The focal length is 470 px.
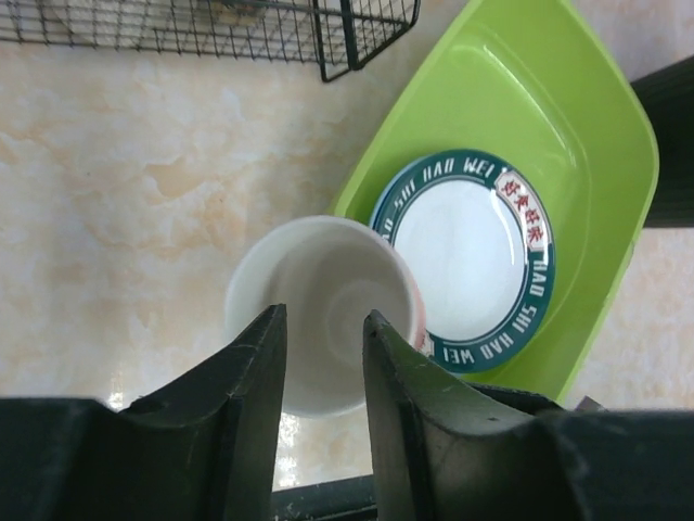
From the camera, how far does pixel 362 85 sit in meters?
0.420

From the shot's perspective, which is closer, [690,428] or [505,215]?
[690,428]

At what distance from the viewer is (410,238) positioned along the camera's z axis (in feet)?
1.374

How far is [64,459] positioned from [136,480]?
0.013 metres

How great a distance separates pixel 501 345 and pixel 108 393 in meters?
0.336

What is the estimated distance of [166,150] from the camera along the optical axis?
1.106 feet

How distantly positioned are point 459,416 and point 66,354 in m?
0.312

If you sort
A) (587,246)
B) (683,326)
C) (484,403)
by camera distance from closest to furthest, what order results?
(484,403) → (587,246) → (683,326)

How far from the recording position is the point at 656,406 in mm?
622

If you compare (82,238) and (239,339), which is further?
(82,238)

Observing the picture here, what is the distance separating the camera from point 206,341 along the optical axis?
34.8 cm

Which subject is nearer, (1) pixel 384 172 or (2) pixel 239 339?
(2) pixel 239 339

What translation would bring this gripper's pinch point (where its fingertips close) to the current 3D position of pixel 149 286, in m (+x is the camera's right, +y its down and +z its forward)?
(-0.134, -0.001, 0.179)

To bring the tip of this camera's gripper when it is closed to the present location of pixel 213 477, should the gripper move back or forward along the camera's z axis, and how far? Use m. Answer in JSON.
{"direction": "back", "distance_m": 0.093}

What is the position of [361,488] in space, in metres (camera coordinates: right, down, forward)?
(0.012, 0.200, 0.410)

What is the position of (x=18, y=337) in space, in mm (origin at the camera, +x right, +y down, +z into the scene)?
(-212, 49, 289)

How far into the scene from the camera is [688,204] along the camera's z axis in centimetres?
51.9

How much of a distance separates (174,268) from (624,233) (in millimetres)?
428

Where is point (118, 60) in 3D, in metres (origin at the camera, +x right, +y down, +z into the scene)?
(-0.163, -0.143, 0.322)

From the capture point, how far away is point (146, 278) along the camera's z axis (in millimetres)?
328

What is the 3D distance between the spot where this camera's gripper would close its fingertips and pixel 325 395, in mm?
45

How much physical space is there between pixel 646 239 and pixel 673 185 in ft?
0.408

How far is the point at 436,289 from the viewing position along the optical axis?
17.01 inches

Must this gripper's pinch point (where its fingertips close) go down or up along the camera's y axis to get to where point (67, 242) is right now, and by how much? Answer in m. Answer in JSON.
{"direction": "up", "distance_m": 0.031}

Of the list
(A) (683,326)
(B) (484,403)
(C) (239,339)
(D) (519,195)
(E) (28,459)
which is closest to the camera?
(E) (28,459)

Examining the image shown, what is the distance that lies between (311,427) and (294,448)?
0.022 meters

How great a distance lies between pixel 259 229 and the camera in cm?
37.1
